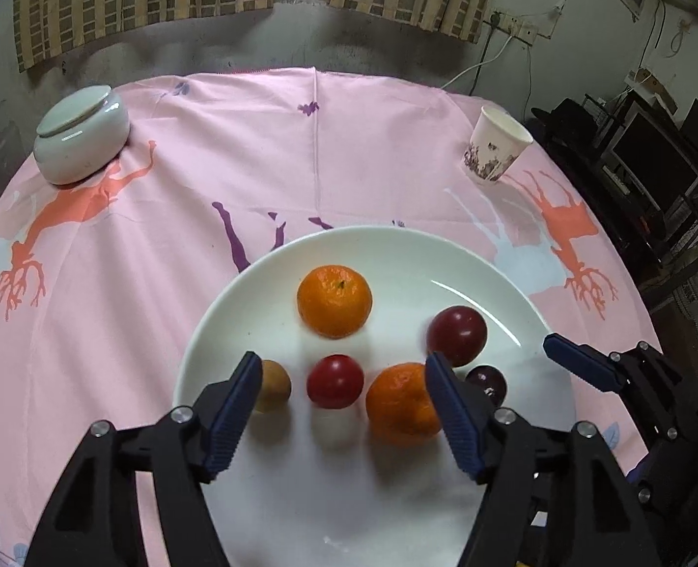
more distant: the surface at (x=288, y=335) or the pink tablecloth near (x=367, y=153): the pink tablecloth near (x=367, y=153)
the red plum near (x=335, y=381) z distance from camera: 14.9 cm
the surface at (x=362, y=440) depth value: 16.0 cm
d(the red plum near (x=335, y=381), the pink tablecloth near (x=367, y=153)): 25.9 cm
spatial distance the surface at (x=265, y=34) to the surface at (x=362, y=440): 99.9 cm
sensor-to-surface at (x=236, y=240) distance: 21.9 cm
